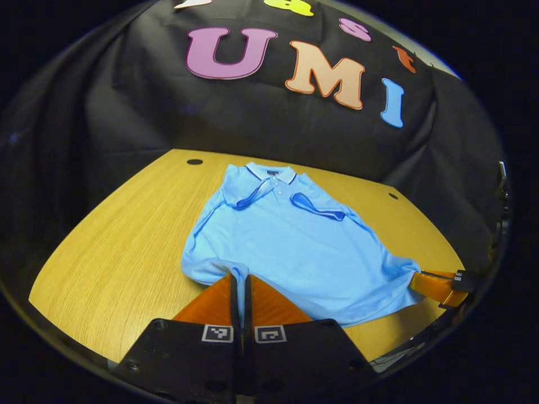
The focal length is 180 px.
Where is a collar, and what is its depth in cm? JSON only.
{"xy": [264, 171], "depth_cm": 53.6}
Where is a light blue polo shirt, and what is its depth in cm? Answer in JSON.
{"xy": [277, 232], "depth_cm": 31.3}
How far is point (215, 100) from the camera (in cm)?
50.8
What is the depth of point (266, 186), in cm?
45.4
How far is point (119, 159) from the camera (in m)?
0.569
